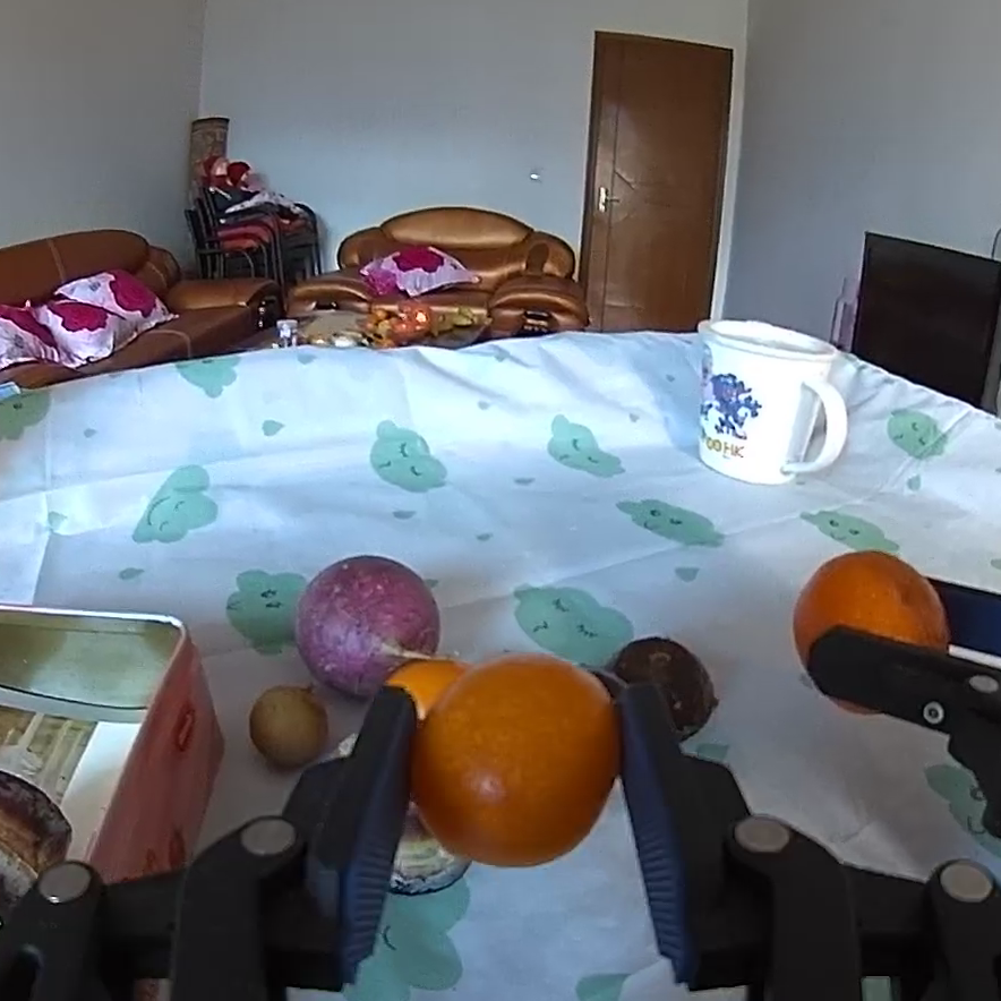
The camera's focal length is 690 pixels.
Q: What is the camera-frame offset (left/right, up/down, forward/back) of the gold tin tray at 48,647 relative to the small yellow-brown round fruit at 287,724?
(1) 3.7 inches to the right, 0.8 inches up, 0.0 inches forward
(2) 3.7 inches to the left, 0.8 inches up, 0.0 inches forward
A: 2
Q: Someone wants to drag the gold tin tray at 48,647 to the small orange at 513,759. Do they drag it right or left in the picture?
(1) left
(2) right
A: 2
Q: Is the small orange at 513,759 over 0.8 inches across?
(1) Yes
(2) No
A: 1
Q: Depth check: is the gold tin tray at 48,647 closer to or farther from the camera than the small orange at 513,759 is? Pick closer or farther.
(1) farther
(2) closer
A: 1
